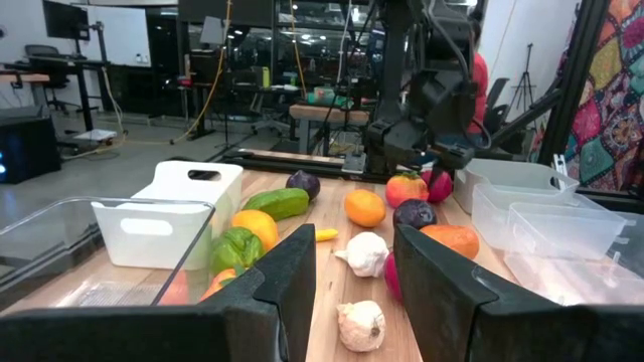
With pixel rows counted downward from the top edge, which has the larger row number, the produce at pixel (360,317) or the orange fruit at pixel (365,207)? the produce
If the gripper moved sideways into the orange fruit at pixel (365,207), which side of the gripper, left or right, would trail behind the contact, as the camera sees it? left
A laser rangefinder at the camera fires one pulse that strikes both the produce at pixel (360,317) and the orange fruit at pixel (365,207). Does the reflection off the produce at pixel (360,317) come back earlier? yes
